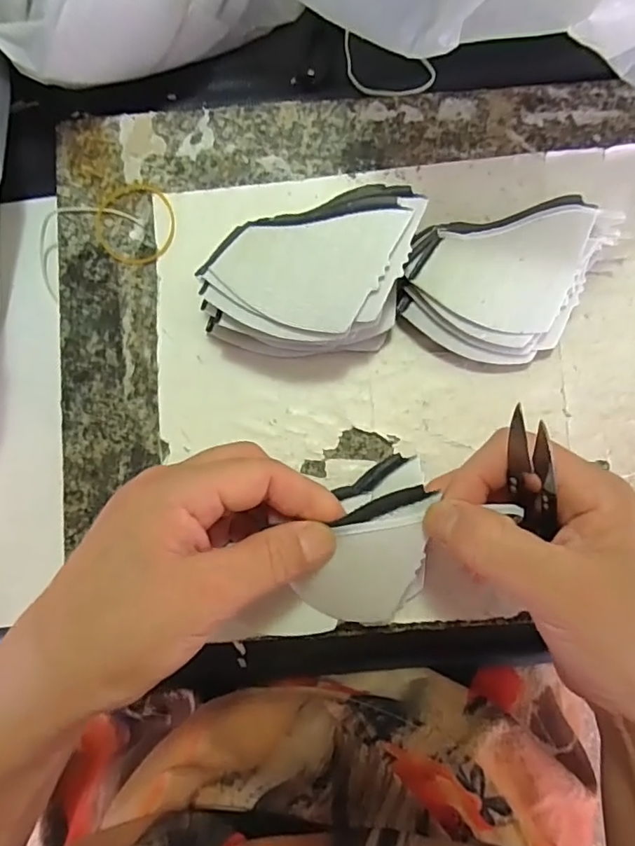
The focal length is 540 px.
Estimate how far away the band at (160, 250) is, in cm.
30.5
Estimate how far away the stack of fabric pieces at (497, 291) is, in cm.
28.5
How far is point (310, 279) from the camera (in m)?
0.254
